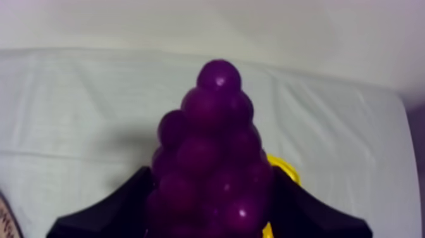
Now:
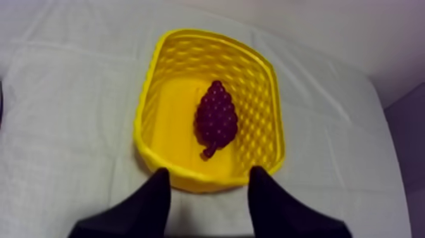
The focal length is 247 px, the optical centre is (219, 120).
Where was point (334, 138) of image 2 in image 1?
[357, 193]
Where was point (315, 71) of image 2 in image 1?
[343, 110]
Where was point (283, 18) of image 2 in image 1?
[309, 54]
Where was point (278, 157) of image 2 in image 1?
out of view
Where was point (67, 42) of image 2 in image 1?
[59, 142]
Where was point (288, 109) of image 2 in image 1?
[312, 177]
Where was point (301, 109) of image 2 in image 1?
[326, 171]
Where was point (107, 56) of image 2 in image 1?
[108, 158]
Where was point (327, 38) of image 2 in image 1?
[358, 67]
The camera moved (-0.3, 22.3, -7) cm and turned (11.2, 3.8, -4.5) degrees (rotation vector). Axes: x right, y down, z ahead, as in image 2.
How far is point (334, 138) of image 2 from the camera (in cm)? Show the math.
In image 1: (357, 193)
Lens distortion: too large to triangulate
Depth by eye ≈ 49.4 cm
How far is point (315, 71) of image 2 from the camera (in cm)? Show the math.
In image 1: (343, 110)
Lens distortion: too large to triangulate
Depth by eye ≈ 58.4 cm
